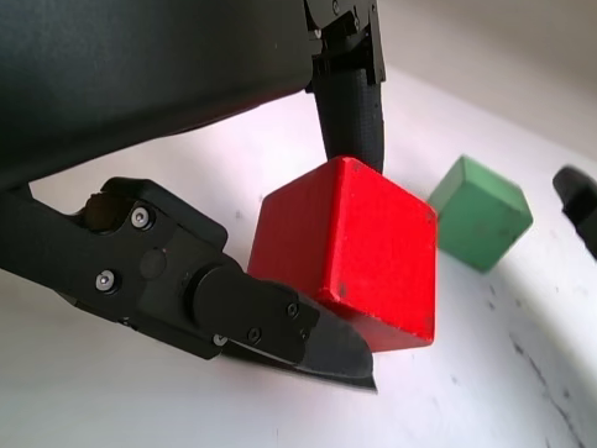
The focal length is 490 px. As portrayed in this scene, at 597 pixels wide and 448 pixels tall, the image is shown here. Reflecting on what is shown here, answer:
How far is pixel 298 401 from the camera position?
18.1cm

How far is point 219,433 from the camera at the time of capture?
6.15 inches

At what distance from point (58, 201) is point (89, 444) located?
90 millimetres

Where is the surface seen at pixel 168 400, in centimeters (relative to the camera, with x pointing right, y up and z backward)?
(-4.1, -5.6, -15.5)

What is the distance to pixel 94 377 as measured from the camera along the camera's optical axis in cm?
14.8

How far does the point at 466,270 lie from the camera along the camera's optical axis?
1.023 ft

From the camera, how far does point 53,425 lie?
0.437ft

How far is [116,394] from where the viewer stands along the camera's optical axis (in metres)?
0.148

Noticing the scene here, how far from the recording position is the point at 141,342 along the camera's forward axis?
16.4cm

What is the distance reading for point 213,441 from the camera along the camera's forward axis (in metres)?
0.154

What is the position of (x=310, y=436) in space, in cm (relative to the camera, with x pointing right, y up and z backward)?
(0.4, -7.4, -17.4)

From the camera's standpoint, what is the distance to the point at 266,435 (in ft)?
0.541

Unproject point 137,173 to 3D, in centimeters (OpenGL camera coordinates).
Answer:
(-7.3, 2.3, -21.7)
